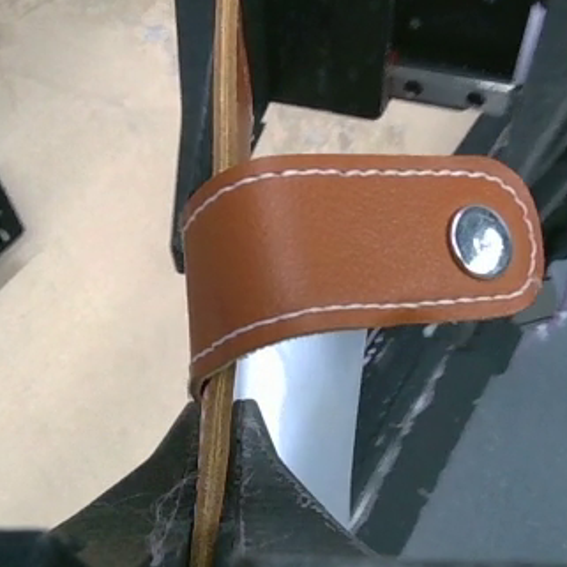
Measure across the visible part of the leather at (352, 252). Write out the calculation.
Physical size ≈ 2.2 cm
Edges: (328, 155), (371, 326)
Size in the image = √((371 − 328)² + (326 − 155)²) = 176 px
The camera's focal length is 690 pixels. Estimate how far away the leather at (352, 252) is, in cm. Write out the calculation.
Depth = focal length × physical size / size in the image = 690 × 2.2 / 176 = 8.6 cm
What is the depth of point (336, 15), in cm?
20.0
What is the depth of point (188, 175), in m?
0.190
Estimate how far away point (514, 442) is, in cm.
62.8
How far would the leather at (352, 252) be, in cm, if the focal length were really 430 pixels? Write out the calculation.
Depth = focal length × physical size / size in the image = 430 × 2.2 / 176 = 5.4 cm
